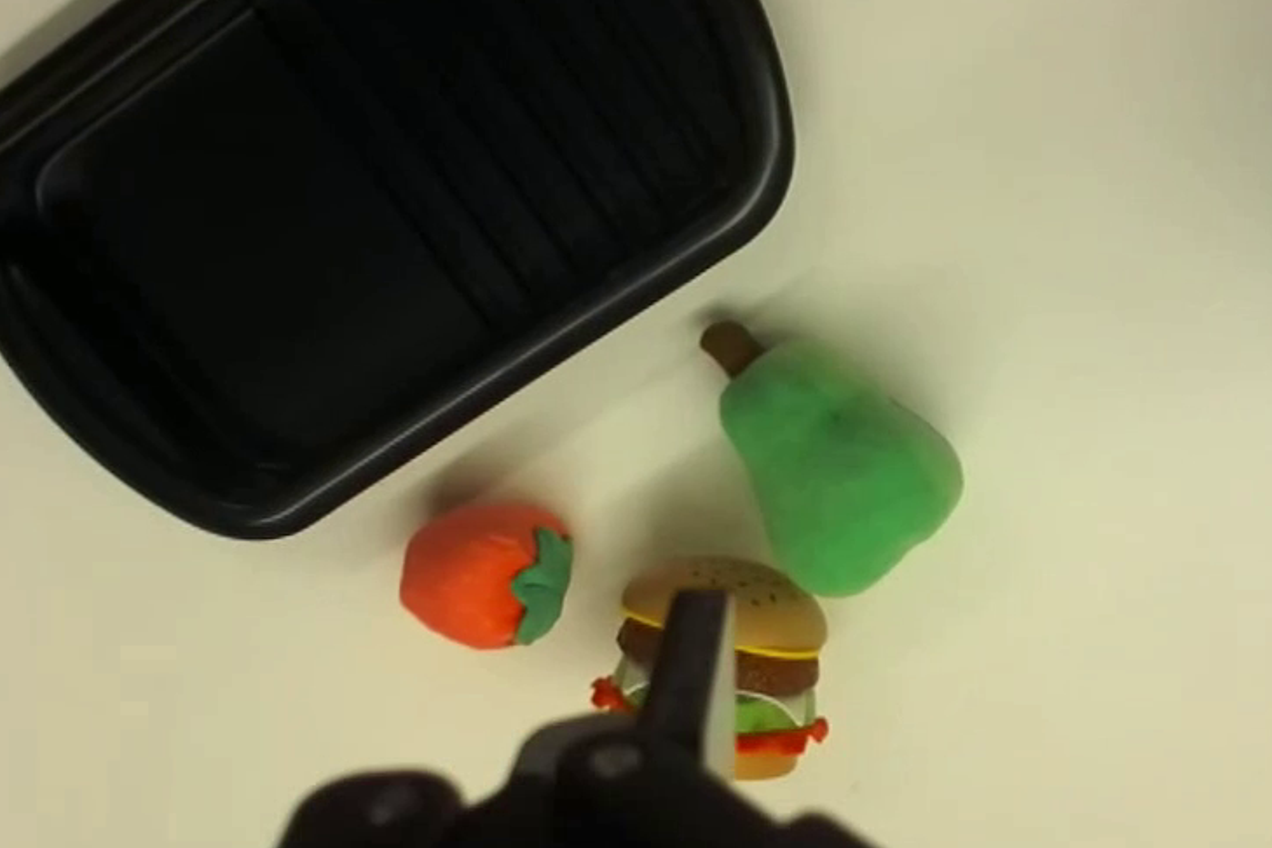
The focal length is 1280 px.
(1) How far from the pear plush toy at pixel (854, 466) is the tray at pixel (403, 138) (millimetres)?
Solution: Approx. 176 mm
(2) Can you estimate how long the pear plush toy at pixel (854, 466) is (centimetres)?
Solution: Approx. 7.5 cm
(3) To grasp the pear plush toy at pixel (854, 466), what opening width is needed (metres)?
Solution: Approx. 0.052 m
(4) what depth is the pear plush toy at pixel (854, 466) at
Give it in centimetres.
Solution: Approx. 37.4 cm
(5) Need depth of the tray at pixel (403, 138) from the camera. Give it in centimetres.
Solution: Approx. 40.0 cm
